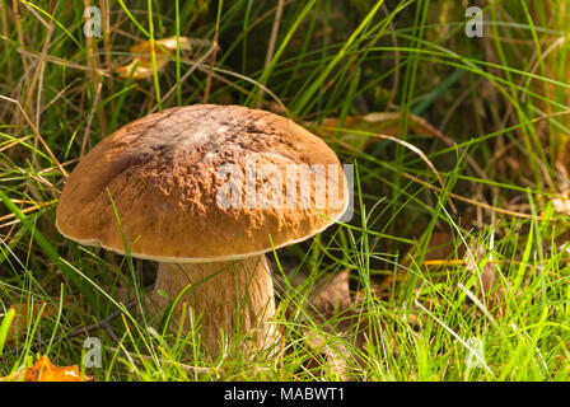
* **the thick white stem est. width (millimetres):** 56
* **the thick white stem camera range (millimetres):** 428
* **the orange leaf seen at (52, 373) distance to camera (millimetres):** 364
* **the orange leaf seen at (52, 373) distance from the brown dry leaf seen at (378, 127) (millimetres):** 238
* **farther object (the brown mushroom cap | the brown dry leaf seen at (378, 127)):** brown dry leaf
